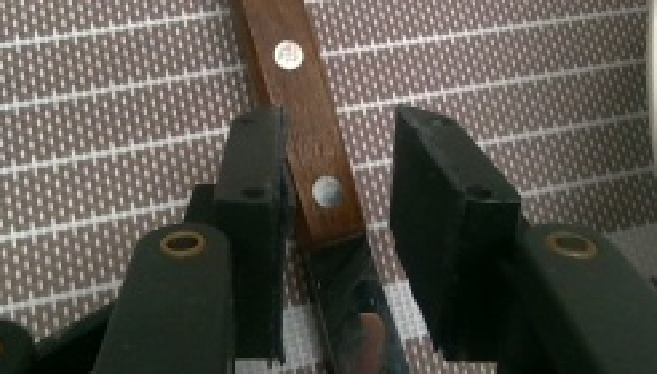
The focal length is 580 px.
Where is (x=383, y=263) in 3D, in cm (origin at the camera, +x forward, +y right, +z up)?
(11.3, 1.0, -1.4)

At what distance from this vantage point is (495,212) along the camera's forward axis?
0.231ft

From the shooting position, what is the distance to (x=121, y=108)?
113mm

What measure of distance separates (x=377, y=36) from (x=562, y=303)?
0.085 meters

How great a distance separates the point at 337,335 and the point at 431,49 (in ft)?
0.221

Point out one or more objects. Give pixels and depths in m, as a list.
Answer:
- knife (295, 81): 0.106 m
- striped mat (9, 68): 0.110 m

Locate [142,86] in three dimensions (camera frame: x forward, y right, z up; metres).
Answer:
(0.115, -0.038, 0.021)

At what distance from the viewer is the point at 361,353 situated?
0.342ft

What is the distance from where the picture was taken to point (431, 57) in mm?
132

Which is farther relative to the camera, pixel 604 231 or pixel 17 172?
pixel 604 231

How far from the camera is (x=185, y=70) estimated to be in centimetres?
11.8

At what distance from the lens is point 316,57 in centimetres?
10.8

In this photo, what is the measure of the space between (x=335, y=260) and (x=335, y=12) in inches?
2.25

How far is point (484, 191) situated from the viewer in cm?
7.3

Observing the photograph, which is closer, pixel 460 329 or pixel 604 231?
pixel 460 329

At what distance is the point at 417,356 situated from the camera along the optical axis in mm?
118

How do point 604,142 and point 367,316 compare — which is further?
point 604,142

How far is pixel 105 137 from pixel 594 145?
107 mm
